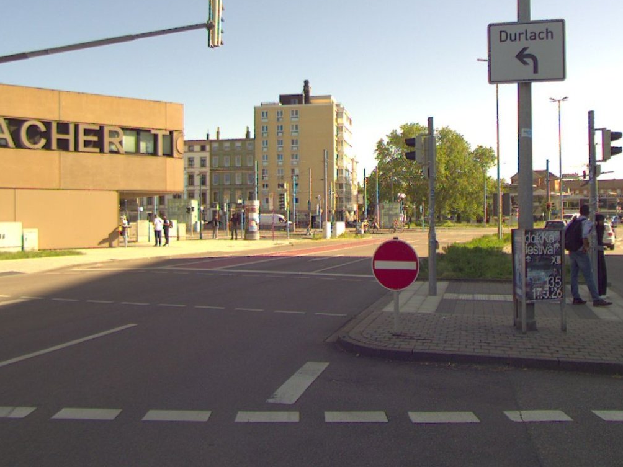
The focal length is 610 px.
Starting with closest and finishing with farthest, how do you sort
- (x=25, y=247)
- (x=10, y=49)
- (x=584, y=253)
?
1. (x=584, y=253)
2. (x=10, y=49)
3. (x=25, y=247)

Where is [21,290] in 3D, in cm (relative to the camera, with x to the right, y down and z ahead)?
(-545, 103, 1163)

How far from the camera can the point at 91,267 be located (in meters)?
17.3

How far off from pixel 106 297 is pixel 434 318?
5.87m

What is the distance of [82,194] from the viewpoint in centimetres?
3062

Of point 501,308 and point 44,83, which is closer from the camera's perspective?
point 501,308

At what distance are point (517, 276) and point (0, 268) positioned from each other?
15.1m

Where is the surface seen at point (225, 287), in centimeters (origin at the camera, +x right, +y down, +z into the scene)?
(-176, 105, 1257)

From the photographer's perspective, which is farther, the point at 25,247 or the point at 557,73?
the point at 25,247

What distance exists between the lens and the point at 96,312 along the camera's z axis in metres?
9.24

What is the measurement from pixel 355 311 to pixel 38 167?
24.8m

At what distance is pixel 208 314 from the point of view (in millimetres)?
9271

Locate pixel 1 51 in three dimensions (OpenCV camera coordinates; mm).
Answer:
(-7540, -4270, 14843)

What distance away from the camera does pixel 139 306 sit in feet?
32.6

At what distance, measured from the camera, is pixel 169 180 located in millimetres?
33189

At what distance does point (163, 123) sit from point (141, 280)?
20843mm

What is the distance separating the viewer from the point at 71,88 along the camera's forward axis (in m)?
30.2

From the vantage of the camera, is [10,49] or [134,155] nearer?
[10,49]

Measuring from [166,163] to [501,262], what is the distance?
20.8 meters

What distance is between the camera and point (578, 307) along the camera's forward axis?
10.1 m

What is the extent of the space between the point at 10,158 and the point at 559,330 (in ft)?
90.4

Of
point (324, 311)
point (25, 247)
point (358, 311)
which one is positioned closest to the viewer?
point (358, 311)

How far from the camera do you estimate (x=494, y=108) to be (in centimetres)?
4132
